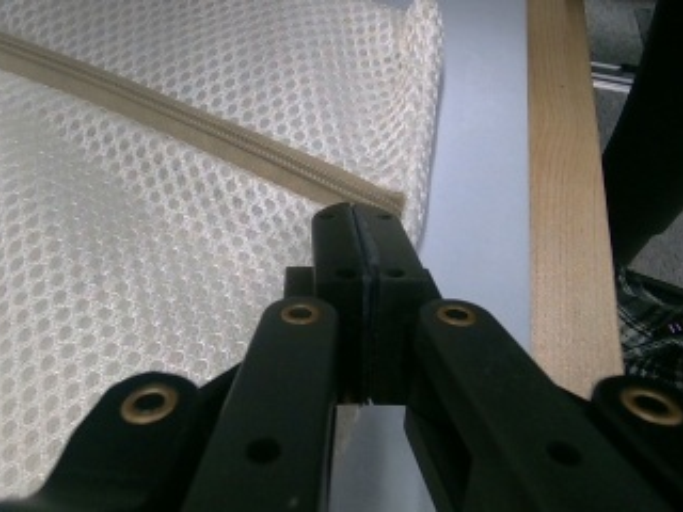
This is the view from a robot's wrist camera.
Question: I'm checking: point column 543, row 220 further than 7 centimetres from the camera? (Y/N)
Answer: Y

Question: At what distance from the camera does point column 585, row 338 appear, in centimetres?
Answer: about 13.2 centimetres

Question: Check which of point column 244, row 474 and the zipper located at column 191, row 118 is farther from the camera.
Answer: the zipper located at column 191, row 118

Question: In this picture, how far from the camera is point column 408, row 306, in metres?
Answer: about 0.079 metres

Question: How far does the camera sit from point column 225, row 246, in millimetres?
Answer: about 104 millimetres

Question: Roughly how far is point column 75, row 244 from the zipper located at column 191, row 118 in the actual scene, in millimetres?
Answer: about 44 millimetres

